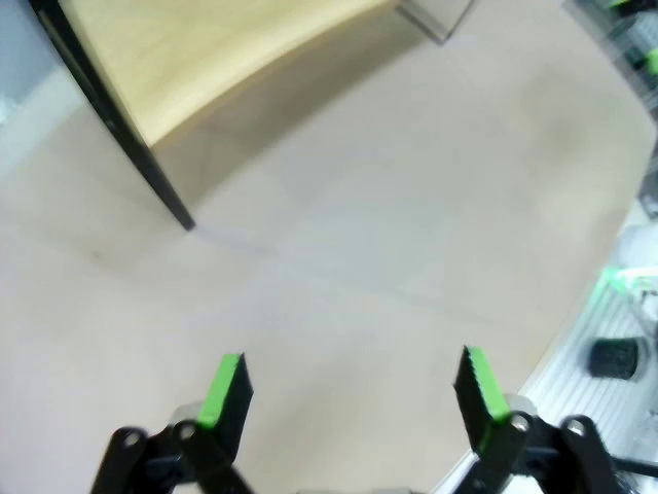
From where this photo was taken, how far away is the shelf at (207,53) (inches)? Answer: 7.8 inches.
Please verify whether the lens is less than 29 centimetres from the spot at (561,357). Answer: No.
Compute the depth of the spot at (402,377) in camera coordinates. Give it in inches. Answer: 13.9 inches.
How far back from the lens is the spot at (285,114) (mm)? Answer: 377 millimetres.
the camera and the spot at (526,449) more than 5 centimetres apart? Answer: Yes.
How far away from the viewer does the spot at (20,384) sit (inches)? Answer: 10.9 inches.
